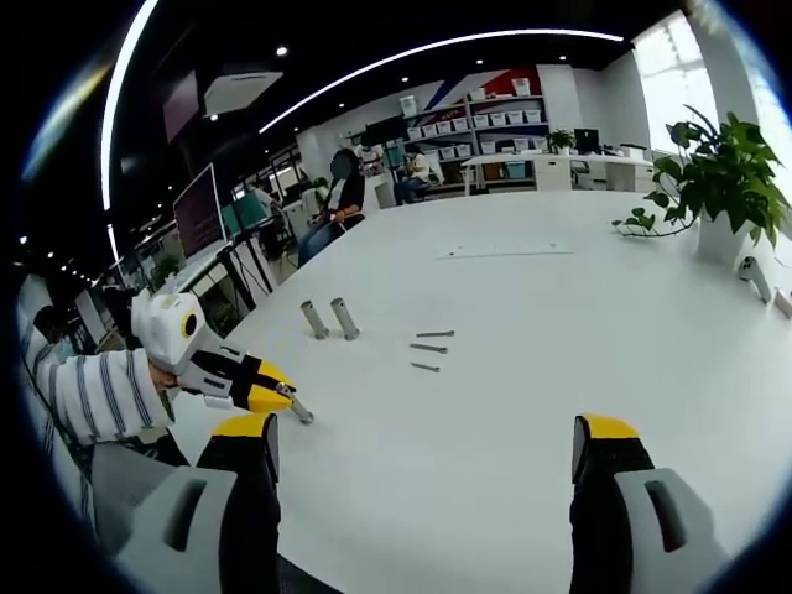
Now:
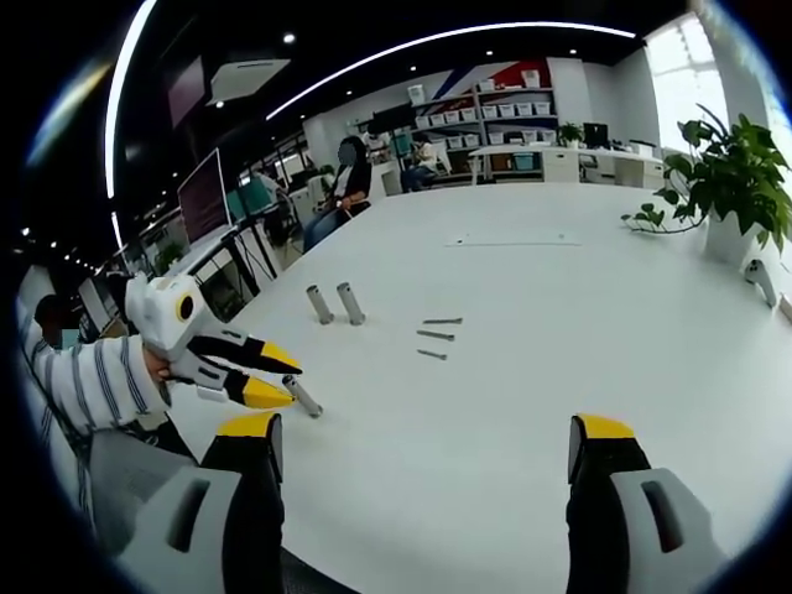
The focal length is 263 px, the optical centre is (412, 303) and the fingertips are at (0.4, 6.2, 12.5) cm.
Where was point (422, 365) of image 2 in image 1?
[415, 377]
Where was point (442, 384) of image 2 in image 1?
[435, 396]
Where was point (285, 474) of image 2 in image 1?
[281, 475]
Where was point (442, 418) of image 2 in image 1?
[435, 429]
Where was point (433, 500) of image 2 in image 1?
[428, 508]
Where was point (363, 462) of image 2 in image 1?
[357, 470]
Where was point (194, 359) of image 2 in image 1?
[199, 371]
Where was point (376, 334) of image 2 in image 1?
[370, 348]
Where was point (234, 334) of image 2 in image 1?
[232, 351]
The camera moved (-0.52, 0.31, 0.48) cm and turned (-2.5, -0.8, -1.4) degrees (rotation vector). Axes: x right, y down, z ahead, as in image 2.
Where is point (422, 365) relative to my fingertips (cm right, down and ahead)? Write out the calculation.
Match in image 1: (415, 377)
Lens distortion: small
Corrected for the turn = (415, 377) rotated by (2.5, 0.8, 1.4) degrees = (417, 365)
Disparity in x = 417 − 422 = -5 px, too small to triangulate
Depth ≈ 29.6 cm
Right of the camera = (x − centre x) × depth / focal length = (422 − 412) × 29.6 / 263 = 1.1 cm
Down from the camera = (y − centre y) × depth / focal length = (365 − 303) × 29.6 / 263 = 7.0 cm
From the fingertips = (right, down, depth) − fingertips = (1.1, 7.0, 29.6) − (0.4, 6.2, 12.5) = (0.7, 0.8, 17.1) cm
Would the fingertips close on that exact spot? no
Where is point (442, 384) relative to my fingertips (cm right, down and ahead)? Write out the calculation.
Match in image 1: (435, 396)
Lens distortion: small
Corrected for the turn = (435, 396) rotated by (2.5, 0.8, 1.4) degrees = (436, 384)
Disparity in x = 436 − 442 = -6 px, too small to triangulate
Depth ≈ 26.7 cm
Right of the camera ≈ 3.2 cm
Down from the camera ≈ 8.5 cm
From the fingertips = (right, down, depth) − fingertips = (3.2, 8.5, 26.7) − (0.4, 6.2, 12.5) = (2.8, 2.3, 14.2) cm
Would the fingertips close on that exact spot? no
